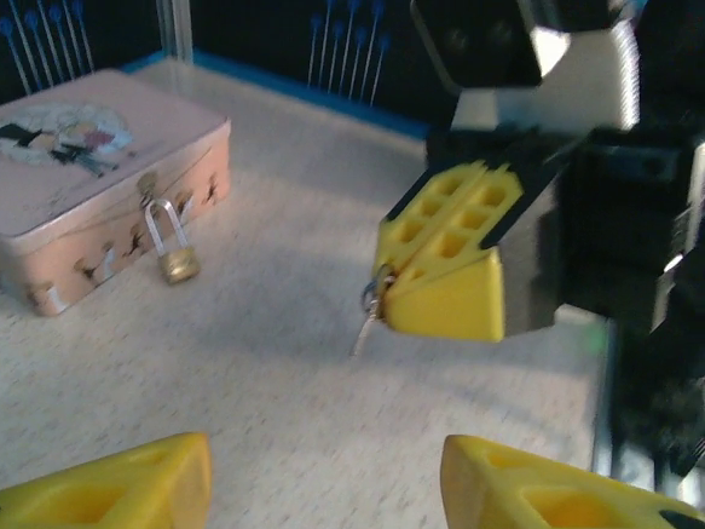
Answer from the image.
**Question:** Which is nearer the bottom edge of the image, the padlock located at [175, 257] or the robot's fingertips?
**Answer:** The robot's fingertips are closer to the bottom edge than the padlock located at [175, 257].

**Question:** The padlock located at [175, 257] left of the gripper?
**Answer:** Yes

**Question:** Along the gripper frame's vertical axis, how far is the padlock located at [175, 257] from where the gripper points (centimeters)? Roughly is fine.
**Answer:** It's 9 centimeters down.

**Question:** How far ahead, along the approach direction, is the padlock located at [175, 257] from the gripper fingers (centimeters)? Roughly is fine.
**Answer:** Still 31 centimeters.

